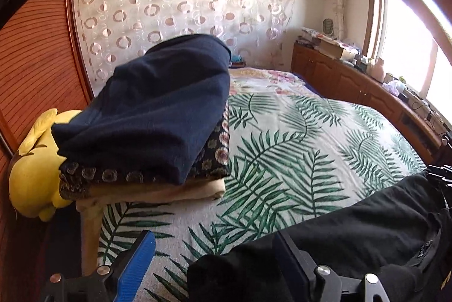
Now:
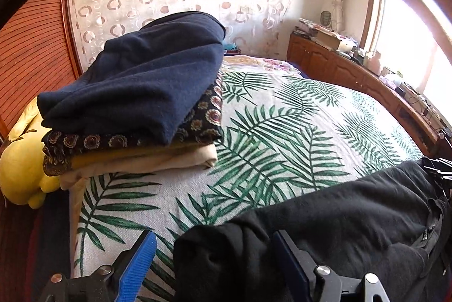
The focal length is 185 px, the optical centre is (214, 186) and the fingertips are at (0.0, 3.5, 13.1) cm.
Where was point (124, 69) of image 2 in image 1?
[135, 103]
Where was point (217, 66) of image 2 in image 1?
[224, 99]
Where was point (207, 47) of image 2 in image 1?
[213, 79]
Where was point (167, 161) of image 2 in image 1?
[180, 193]
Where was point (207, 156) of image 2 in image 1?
[217, 189]
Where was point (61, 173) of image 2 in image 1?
[78, 199]
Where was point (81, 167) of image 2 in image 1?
[98, 195]
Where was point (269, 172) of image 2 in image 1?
[273, 201]
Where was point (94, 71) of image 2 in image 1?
[104, 98]
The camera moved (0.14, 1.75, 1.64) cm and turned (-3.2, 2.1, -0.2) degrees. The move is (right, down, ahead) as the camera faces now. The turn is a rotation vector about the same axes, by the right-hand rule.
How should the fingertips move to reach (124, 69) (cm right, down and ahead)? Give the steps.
In image 1: (135, 103)
Lens distortion: too large to triangulate
Depth by eye: about 15.3 cm
Right of the camera: about -9.7 cm
Down from the camera: about -12.6 cm
Offset = (right, down, depth) - fingertips = (-9.7, -12.6, 15.3) - (0.0, 3.5, 13.1) = (-9.7, -16.1, 2.2) cm
Would the fingertips close on that exact spot? no
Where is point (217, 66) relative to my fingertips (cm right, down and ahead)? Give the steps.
In image 1: (224, 99)
Lens distortion: too large to triangulate
Depth by eye: about 14.6 cm
Right of the camera: about 0.3 cm
Down from the camera: about -11.2 cm
Offset = (right, down, depth) - fingertips = (0.3, -11.2, 14.6) - (0.0, 3.5, 13.1) = (0.3, -14.7, 1.5) cm
Would the fingertips close on that exact spot? no
